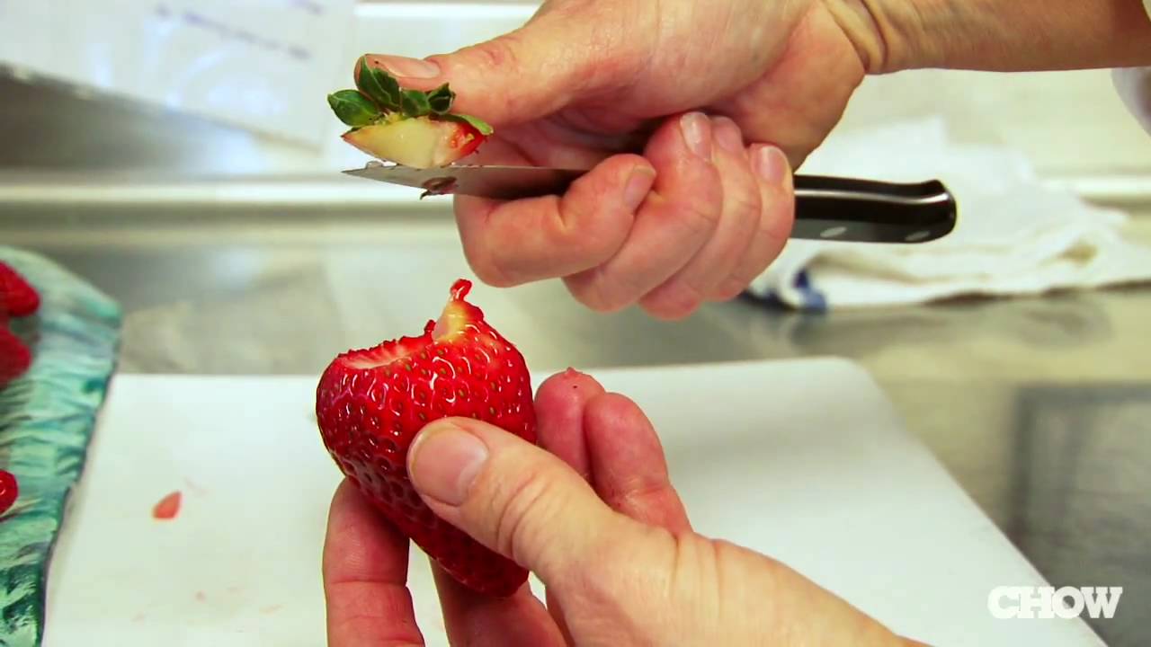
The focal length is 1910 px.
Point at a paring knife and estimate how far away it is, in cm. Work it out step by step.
Pixel: (814, 199)
Edges: (344, 172), (957, 217)
Size in pixels = √((957 - 344)² + (217 - 172)²) = 615 px
Real size ≈ 19.1 cm
Distance = focal length · real size / size in pixels = 1910 · 19.1 / 615 = 59.3 cm
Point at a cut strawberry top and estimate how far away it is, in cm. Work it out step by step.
Pixel: (405, 121)
Edges: (328, 95), (482, 143)
Size in pixels = √((482 - 328)² + (143 - 95)²) = 161 px
Real size ≈ 4.1 cm
Distance = focal length · real size / size in pixels = 1910 · 4.1 / 161 = 48.6 cm
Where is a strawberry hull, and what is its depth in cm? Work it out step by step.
Pixel: (406, 405)
Edges: (446, 571), (457, 283)
Size in pixels = √((457 - 446)² + (571 - 283)²) = 288 px
Real size ≈ 7.0 cm
Distance = focal length · real size / size in pixels = 1910 · 7.0 / 288 = 46.4 cm
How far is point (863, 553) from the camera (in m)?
0.565
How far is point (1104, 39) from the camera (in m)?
0.595
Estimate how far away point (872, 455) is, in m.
0.613
